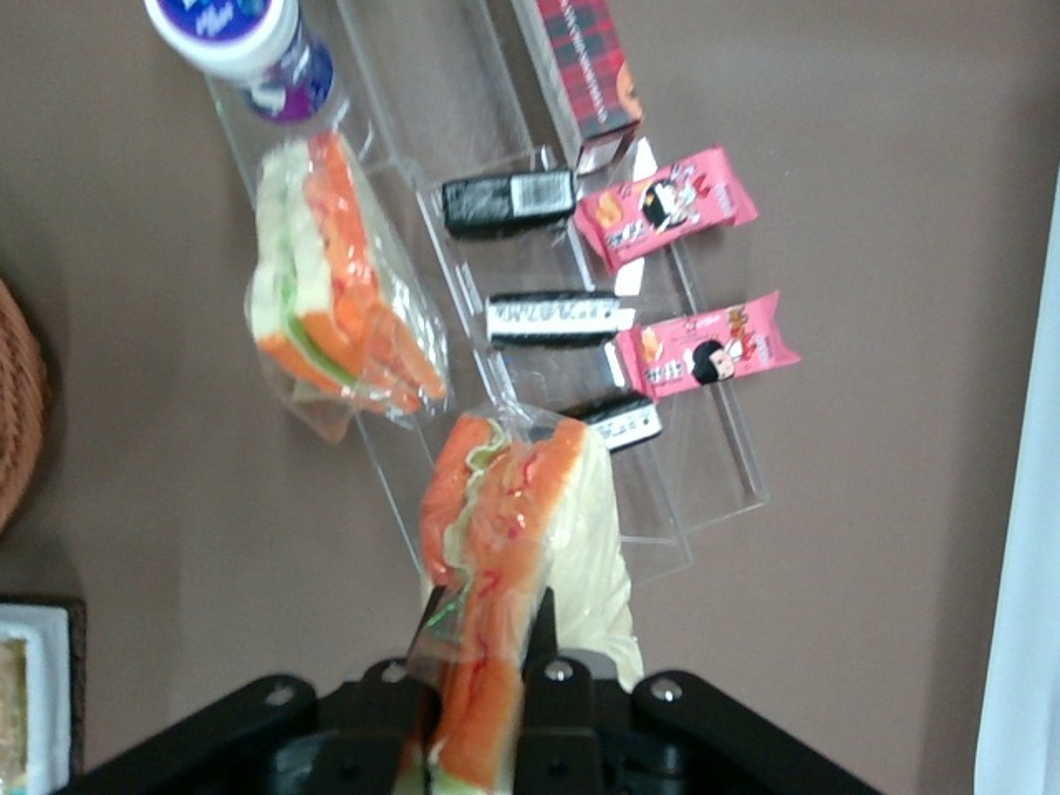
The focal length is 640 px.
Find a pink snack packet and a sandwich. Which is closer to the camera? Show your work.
Pink snack packet: at (631, 219), depth ≈ 42.8 cm
Sandwich: at (520, 512), depth ≈ 14.9 cm
Comparison: 14.9 < 42.8
Closer to the camera: sandwich
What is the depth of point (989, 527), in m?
0.533
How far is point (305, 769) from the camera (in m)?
0.078
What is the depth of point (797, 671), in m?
0.531
